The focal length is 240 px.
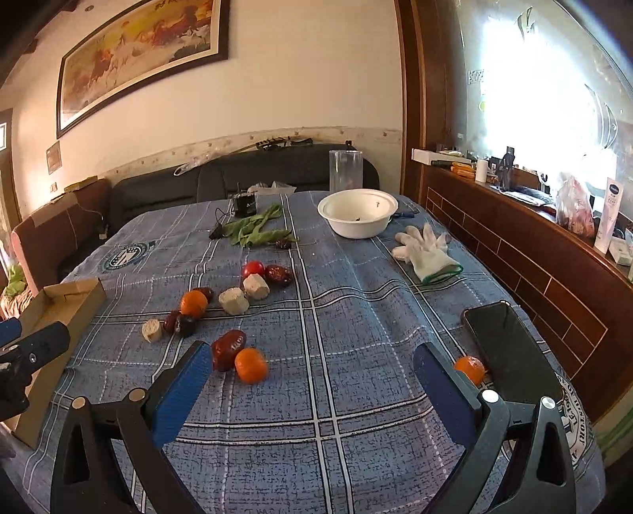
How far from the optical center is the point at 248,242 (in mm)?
414

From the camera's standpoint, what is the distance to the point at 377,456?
0.14 meters

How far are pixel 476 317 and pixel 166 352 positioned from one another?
1.166 feet

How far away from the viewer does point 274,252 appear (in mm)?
404

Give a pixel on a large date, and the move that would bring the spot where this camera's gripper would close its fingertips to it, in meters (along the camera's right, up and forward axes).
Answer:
(228,349), offset (-0.078, -0.034, 0.077)

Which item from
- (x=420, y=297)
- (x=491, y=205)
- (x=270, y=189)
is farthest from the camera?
(x=270, y=189)

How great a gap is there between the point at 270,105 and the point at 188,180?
712mm

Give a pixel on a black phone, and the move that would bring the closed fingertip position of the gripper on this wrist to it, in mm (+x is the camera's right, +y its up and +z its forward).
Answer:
[510,348], offset (211, -44, 57)

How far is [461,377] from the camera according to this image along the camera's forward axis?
7.1 centimetres

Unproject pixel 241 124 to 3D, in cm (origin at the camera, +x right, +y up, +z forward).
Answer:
(-46.8, 97.8, 134.1)

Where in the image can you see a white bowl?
(357, 218)

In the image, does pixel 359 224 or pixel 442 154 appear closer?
pixel 359 224

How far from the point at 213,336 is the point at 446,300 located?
28.7 centimetres

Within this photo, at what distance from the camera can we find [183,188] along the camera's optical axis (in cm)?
128.3

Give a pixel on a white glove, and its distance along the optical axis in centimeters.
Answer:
[427,255], 33.6 centimeters

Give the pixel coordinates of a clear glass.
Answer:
(345, 170)

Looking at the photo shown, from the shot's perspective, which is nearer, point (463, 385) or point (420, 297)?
point (463, 385)

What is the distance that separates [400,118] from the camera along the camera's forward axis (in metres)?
1.35

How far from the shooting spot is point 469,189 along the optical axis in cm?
64.1

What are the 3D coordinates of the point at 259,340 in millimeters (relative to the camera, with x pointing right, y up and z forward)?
(-56, -71, 245)

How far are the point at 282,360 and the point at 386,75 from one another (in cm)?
180.1

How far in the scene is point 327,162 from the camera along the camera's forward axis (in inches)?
51.49
